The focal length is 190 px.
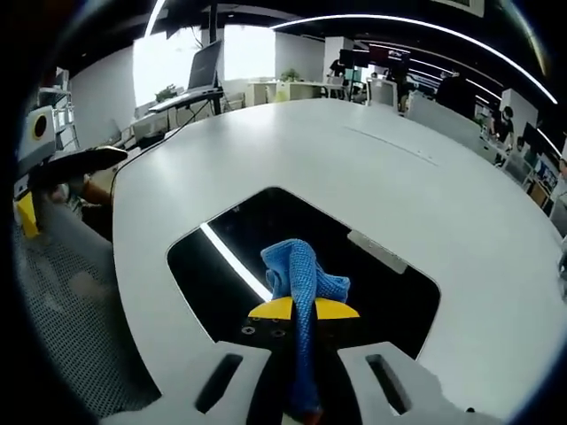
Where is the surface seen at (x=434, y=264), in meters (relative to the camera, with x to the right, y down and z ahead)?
(0.147, 0.051, 0.151)

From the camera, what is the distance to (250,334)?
0.223 feet

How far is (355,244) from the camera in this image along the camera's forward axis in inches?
6.65

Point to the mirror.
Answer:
[372, 292]

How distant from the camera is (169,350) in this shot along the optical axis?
0.090 m

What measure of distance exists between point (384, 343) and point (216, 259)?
5.68 inches

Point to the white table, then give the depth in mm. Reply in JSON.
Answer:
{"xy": [354, 168], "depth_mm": 290}

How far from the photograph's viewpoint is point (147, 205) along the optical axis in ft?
0.700

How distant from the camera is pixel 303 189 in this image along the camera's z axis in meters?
0.239

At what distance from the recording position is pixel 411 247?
16.8cm

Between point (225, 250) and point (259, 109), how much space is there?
72.3 centimetres

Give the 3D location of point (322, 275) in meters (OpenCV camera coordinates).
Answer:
(0.018, 0.039, 0.115)

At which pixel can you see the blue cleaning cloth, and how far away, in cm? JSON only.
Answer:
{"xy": [301, 274], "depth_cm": 10.9}

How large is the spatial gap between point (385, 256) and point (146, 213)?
0.297 m

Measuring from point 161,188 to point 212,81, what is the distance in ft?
1.988

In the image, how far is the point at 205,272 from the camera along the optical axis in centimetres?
14.3

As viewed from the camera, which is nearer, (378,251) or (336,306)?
(336,306)

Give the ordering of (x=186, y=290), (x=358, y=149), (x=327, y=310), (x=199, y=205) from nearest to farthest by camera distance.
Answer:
(x=327, y=310) → (x=186, y=290) → (x=199, y=205) → (x=358, y=149)

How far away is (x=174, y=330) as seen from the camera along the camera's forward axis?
103 millimetres

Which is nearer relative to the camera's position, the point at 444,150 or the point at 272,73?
the point at 444,150
